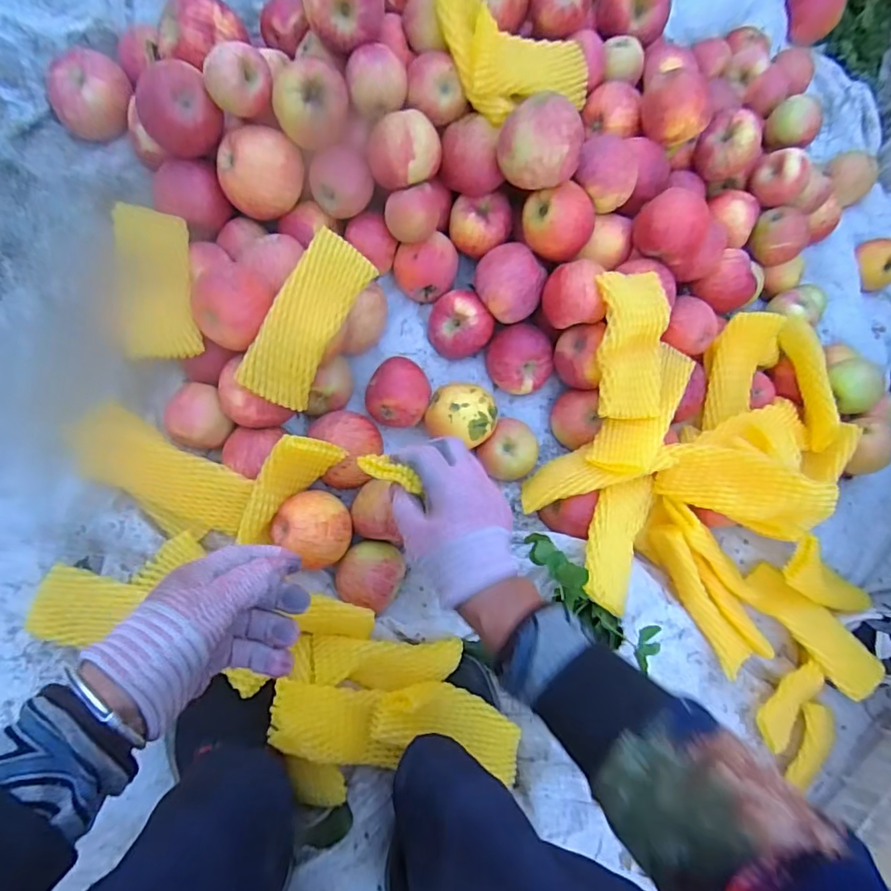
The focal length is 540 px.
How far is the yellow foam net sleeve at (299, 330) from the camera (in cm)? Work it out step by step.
Edge pixels: (349, 244), (265, 400)
Actual size ≈ 16.2 cm
Size in the image = √((349 − 265)² + (400 − 244)²) = 177 px
Depth = focal length × actual size / size in the image = 540 × 16.2 / 177 = 49.4 cm
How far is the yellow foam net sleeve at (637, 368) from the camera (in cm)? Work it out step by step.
Edge pixels: (647, 272), (641, 462)
Actual size ≈ 19.1 cm
Size in the image = √((647 − 641)² + (462 − 272)²) = 190 px
Depth = focal length × actual size / size in the image = 540 × 19.1 / 190 = 54.3 cm
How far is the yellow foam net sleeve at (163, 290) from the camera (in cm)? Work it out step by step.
Edge pixels: (142, 206), (163, 359)
Actual size ≈ 14.3 cm
Size in the image = √((163 − 142)² + (359 − 206)²) = 154 px
Depth = focal length × actual size / size in the image = 540 × 14.3 / 154 = 50.1 cm
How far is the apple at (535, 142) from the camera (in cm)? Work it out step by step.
Edge pixels: (540, 94), (540, 190)
Actual size ≈ 9.2 cm
Size in the image = 190 − 94 = 96 px
Depth = focal length × actual size / size in the image = 540 × 9.2 / 96 = 51.8 cm
